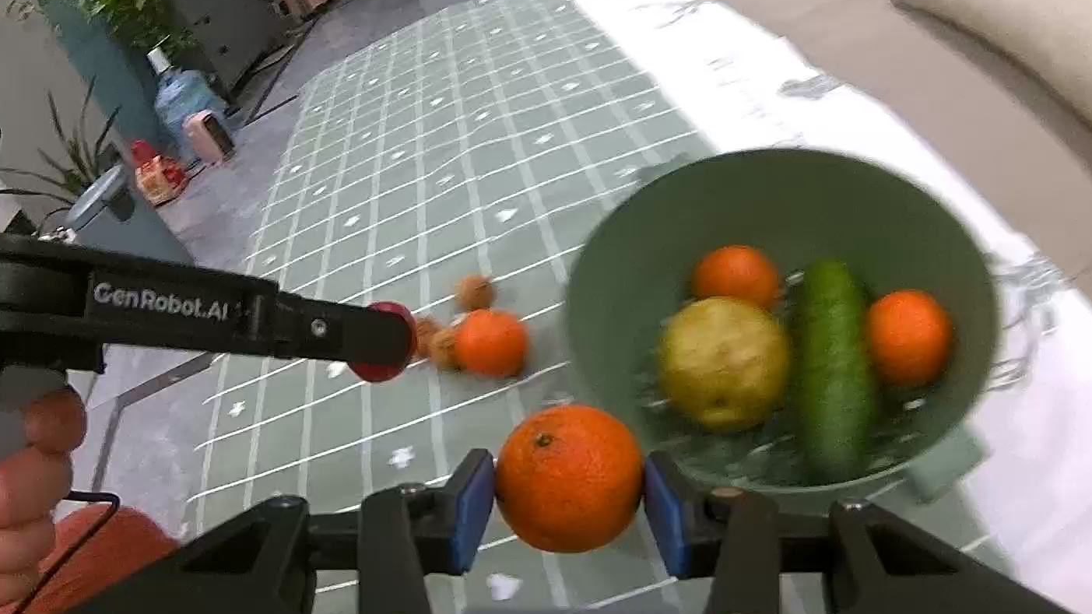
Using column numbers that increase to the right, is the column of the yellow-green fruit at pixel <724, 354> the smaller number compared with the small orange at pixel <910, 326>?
Yes.

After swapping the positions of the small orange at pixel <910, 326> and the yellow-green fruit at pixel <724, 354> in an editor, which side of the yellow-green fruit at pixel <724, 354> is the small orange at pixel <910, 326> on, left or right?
Left.

